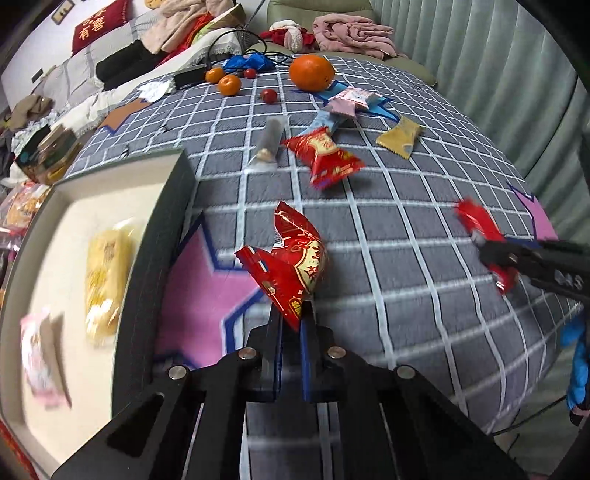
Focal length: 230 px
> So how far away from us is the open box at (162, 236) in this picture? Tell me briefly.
Approximately 5.1 inches.
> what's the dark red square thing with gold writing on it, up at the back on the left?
it's a cushion.
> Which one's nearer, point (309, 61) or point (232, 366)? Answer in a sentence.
Point (232, 366) sits closer.
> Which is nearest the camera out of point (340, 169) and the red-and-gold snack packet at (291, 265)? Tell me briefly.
Should be the red-and-gold snack packet at (291, 265).
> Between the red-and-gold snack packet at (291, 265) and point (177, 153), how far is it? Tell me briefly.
Straight line: 5.2 inches.
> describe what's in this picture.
a black robot gripper holds a shiny red snack packet over a bed with a grey checked, star-patterned cover, with an open box, more snack packets and some oranges around it and another robot arm at the right.
